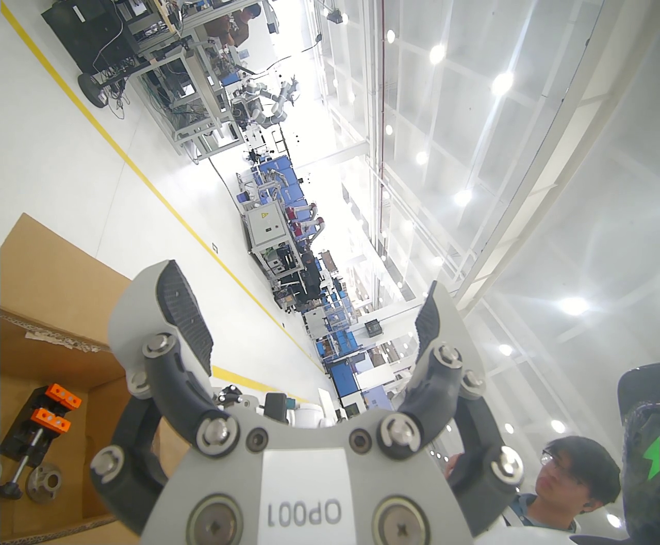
### Tell me the distance between pixel <243, 197> and pixel <168, 124>. (in meters)
roughly 2.72 m

### Pixel <243, 197> is less than 3.2 m from camera, true?
no

### In terms of depth, which comes first from the camera: pixel <168, 124> or pixel <542, 418>?
pixel <168, 124>

### Which of pixel <443, 199> and pixel <498, 17> is the camera farther from?
pixel <443, 199>

### please estimate depth for pixel <571, 279>
(in meters)
roughly 3.42 m

### How far is pixel <560, 199> from where the picture was taken? (in meters)
roughly 3.22 m

### how far apart pixel <560, 199> and pixel <443, 199>
(in meters)
roughly 2.35 m

